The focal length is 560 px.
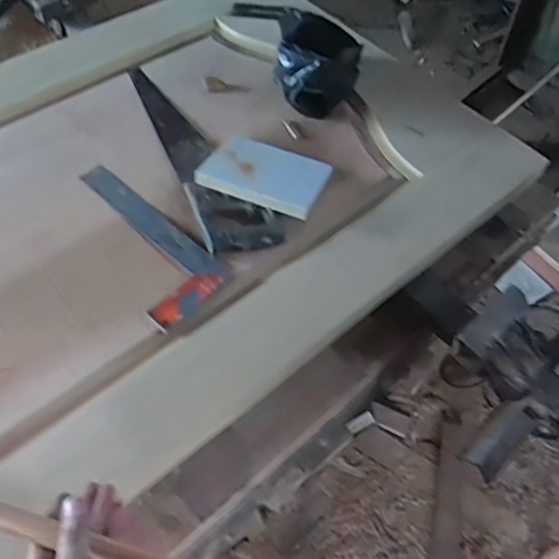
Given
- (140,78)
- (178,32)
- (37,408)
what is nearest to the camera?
(37,408)

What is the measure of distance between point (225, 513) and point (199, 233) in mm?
378

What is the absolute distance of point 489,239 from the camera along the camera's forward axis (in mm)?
947

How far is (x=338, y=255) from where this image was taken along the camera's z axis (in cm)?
81.0

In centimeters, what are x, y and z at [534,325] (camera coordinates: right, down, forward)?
(84.5, 15.2, 187.2)

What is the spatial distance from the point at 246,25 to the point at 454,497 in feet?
4.188

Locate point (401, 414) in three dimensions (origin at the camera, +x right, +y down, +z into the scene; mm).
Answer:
(345, 383, 1599)

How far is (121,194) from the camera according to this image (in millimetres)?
865

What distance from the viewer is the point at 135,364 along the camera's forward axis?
0.715 meters

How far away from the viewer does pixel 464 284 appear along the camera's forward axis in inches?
34.90

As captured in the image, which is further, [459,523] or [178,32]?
[459,523]

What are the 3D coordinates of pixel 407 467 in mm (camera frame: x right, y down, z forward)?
(347, 512, 1535)

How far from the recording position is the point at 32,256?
79.8cm

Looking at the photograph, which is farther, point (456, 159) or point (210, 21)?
point (210, 21)

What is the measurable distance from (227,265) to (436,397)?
1.062m

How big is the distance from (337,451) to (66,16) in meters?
1.224

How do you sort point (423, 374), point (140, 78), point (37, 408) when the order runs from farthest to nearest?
point (423, 374)
point (140, 78)
point (37, 408)

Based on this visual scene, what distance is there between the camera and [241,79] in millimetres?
1026

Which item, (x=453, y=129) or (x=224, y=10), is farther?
(x=224, y=10)

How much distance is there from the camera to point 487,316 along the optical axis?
29.28 inches

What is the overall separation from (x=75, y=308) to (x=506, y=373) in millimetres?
580

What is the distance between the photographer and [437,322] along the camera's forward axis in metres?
0.824

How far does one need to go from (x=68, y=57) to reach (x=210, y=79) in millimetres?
302
